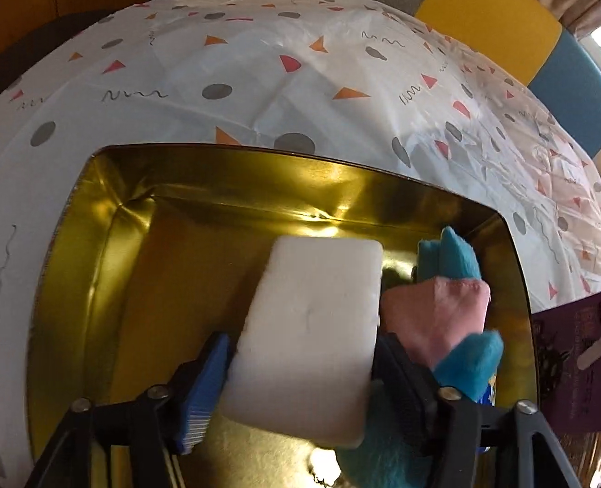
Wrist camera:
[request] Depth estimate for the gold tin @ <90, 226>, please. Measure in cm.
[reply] Roughly 12.1cm.
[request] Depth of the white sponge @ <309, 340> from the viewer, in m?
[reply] Roughly 0.105m.
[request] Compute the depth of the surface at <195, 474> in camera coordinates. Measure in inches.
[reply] Roughly 4.0in.
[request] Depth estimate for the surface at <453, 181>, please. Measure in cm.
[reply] Roughly 25.3cm.
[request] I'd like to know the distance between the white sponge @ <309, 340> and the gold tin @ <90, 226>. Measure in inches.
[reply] Roughly 5.1in.
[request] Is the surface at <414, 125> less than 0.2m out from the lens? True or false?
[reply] False.
